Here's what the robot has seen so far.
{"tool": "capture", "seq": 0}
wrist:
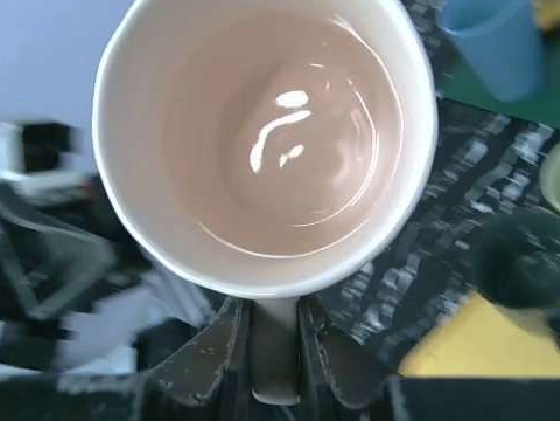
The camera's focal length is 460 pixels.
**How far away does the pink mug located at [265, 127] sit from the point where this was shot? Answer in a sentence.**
The depth is 144 mm.

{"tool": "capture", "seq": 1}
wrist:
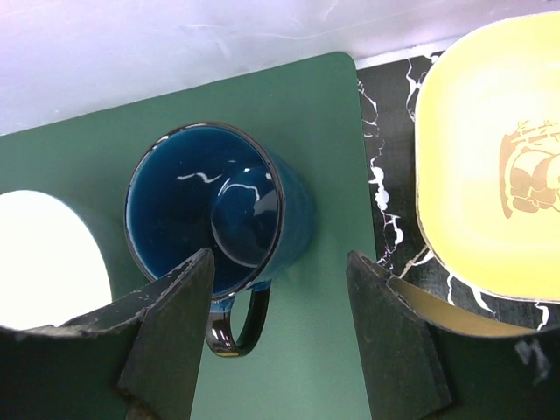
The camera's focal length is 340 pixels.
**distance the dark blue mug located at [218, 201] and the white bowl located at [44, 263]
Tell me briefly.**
Best guess: 148 mm.

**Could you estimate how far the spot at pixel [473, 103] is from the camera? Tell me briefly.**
Maybe 200 mm.

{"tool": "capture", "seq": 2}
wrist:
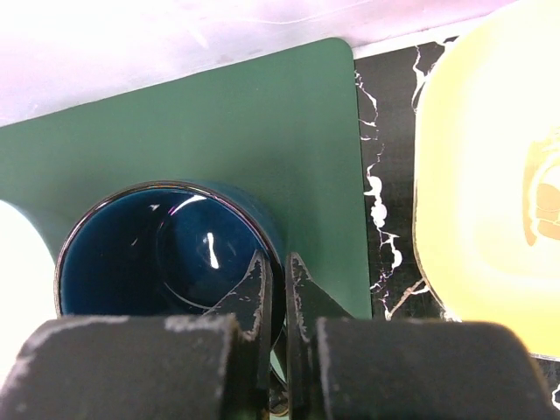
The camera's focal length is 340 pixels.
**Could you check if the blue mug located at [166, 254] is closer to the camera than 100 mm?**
no

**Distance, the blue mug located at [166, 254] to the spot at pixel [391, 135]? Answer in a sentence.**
My estimate is 140 mm.

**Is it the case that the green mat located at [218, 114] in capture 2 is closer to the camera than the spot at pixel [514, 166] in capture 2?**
no

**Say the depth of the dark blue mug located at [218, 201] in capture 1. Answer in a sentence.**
The dark blue mug located at [218, 201] in capture 1 sits about 241 mm away.

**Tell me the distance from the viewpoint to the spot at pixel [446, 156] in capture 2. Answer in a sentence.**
The depth is 157 mm.

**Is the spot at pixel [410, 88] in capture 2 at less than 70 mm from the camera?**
no

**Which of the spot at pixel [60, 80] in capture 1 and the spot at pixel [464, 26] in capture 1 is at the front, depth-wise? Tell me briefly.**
Closer: the spot at pixel [464, 26] in capture 1

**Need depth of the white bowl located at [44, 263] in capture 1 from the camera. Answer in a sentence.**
Its depth is about 261 mm.

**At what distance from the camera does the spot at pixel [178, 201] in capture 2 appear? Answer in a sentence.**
I'd estimate 182 mm.

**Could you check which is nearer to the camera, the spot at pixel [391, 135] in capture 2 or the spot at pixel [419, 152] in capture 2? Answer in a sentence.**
The spot at pixel [419, 152] in capture 2 is closer.

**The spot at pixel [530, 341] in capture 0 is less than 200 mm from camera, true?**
no

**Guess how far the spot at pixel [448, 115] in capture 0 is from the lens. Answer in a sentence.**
It's about 605 mm away.

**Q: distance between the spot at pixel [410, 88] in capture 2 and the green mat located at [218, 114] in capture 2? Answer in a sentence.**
I get 120 mm.

